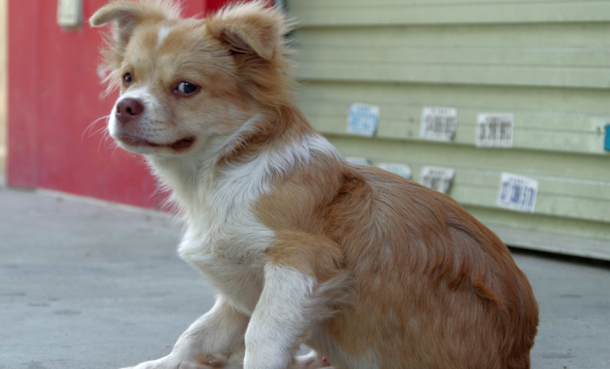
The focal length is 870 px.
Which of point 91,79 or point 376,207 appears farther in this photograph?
point 91,79

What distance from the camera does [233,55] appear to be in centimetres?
296

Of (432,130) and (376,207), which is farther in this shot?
(432,130)

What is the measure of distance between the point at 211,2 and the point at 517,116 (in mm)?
2394

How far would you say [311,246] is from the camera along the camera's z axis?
2660mm

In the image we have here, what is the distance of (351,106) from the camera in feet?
21.6

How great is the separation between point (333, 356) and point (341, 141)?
3.95 m

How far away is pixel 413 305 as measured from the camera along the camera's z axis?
8.87 feet

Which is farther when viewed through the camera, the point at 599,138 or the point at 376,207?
the point at 599,138

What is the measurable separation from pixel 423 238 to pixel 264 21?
0.89 metres

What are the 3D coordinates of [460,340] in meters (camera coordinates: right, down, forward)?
(0.48, 0.49, 2.72)

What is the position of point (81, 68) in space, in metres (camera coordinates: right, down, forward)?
(-1.94, -1.00, 7.56)

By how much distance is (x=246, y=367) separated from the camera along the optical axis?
8.47 feet

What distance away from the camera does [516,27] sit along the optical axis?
570 cm

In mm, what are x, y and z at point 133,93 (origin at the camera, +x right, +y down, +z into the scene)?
(-559, -296, 2840)

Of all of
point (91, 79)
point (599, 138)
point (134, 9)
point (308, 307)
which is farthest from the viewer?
point (91, 79)

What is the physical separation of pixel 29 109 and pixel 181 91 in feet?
19.0

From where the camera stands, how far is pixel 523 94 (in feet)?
18.7

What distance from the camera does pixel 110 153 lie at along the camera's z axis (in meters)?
7.35

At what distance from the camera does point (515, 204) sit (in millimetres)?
5706

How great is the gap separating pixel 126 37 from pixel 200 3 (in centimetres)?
338

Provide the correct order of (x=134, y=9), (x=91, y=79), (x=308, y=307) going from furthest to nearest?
(x=91, y=79)
(x=134, y=9)
(x=308, y=307)

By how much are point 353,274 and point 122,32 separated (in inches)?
50.6
